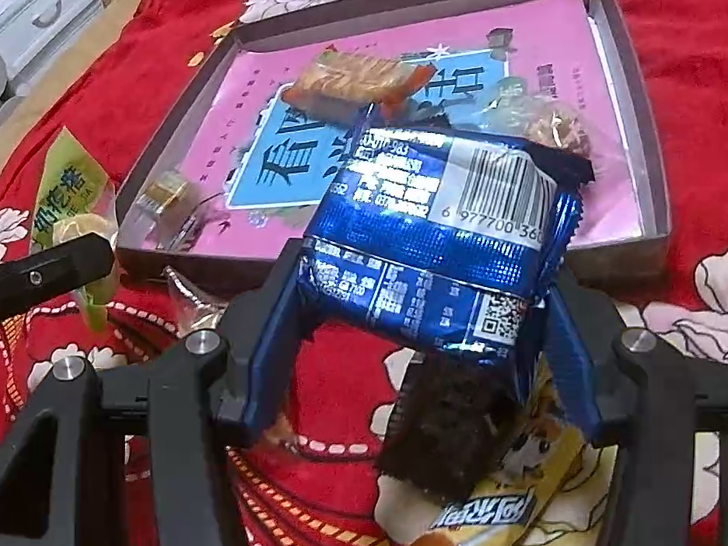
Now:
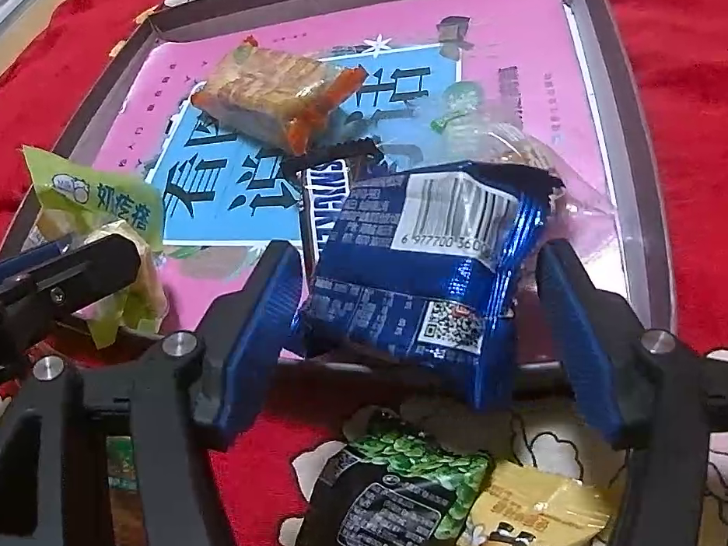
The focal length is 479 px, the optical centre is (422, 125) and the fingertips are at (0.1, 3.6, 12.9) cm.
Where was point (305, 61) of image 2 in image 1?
[384, 61]
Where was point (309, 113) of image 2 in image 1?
[392, 99]
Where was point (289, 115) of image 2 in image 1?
[376, 100]
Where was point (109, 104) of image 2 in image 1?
[199, 104]
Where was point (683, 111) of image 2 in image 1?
[679, 91]
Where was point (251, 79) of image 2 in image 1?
[339, 76]
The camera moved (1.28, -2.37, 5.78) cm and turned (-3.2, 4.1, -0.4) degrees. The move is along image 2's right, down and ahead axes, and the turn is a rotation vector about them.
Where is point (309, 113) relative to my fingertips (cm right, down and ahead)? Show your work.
Match in image 1: (392, 99)
Lens distortion: small
Corrected for the turn = (392, 99) rotated by (3.2, -4.1, 0.4) degrees = (357, 71)
Parallax in x = 357 - 309 = 48 px
Pixels from centre = 357 - 422 = -65 px
Depth = (focal length × move right - pixels from centre × move ahead) / parallax = (479 × 1.28 - (-65) × 5.78) / 48 = (613.12 - (-375.7)) / 48 = 988.82 / 48 = 20.6 cm
Right of the camera = (x - centre x) × depth / focal length = (309 - 422) × 20.6 / 479 = -4.9 cm
Down from the camera = (y - centre y) × depth / focal length = (113 - 125) × 20.6 / 479 = -0.5 cm
Offset = (right, down, depth) - fingertips = (-4.9, -0.5, 20.6) - (0.1, 3.6, 12.9) = (-5.0, -4.1, 7.7) cm
If I closed now, would that point be between the fingertips? no
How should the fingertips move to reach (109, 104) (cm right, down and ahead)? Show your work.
Match in image 1: (199, 104)
Lens distortion: too large to triangulate
Estimated depth ≈ 26.9 cm
Right of the camera ≈ -20.9 cm
Down from the camera ≈ -1.4 cm
Offset = (right, down, depth) - fingertips = (-20.9, -1.4, 26.9) - (0.1, 3.6, 12.9) = (-21.0, -5.0, 14.0) cm
If I closed now, would that point be between the fingertips? no
